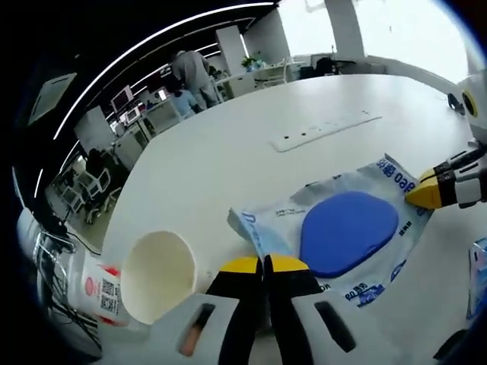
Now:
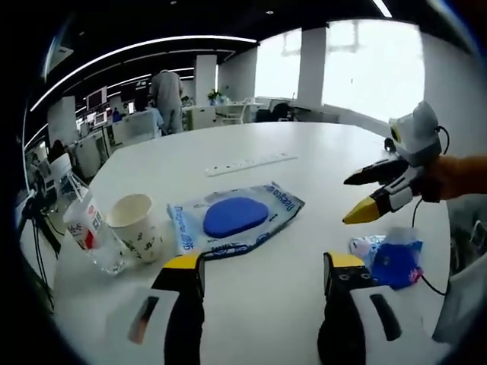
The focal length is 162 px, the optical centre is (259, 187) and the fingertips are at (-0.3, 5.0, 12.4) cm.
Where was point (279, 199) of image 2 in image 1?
[406, 192]
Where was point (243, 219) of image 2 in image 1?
[366, 237]
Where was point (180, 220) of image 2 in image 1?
[259, 243]
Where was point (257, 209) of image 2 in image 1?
[382, 214]
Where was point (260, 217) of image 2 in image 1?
[389, 230]
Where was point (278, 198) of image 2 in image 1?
[403, 189]
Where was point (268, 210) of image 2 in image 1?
[398, 214]
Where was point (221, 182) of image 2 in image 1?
[303, 158]
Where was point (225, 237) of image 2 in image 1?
[341, 276]
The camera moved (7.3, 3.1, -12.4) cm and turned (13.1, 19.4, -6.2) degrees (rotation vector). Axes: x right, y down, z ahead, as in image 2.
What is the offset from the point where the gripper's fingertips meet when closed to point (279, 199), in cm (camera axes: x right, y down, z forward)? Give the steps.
In image 1: (406, 192)
Lens distortion: too large to triangulate
Depth ≈ 29.6 cm
Right of the camera = (x - centre x) * depth / focal length = (279 - 259) * 29.6 / 162 = 3.7 cm
Down from the camera = (y - centre y) * depth / focal length = (199 - 187) * 29.6 / 162 = 2.2 cm
Offset = (right, down, depth) - fingertips = (3.7, 2.2, 29.6) - (-0.3, 5.0, 12.4) = (4.0, -2.8, 17.2) cm
Between the fingers? no
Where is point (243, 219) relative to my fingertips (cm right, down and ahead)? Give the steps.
In image 1: (366, 237)
Lens distortion: too large to triangulate
Depth ≈ 25.0 cm
Right of the camera = (x - centre x) * depth / focal length = (243 - 259) * 25.0 / 162 = -2.5 cm
Down from the camera = (y - centre y) * depth / focal length = (219 - 187) * 25.0 / 162 = 4.9 cm
Offset = (right, down, depth) - fingertips = (-2.5, 4.9, 25.0) - (-0.3, 5.0, 12.4) = (-2.2, -0.1, 12.6) cm
Between the fingers? no
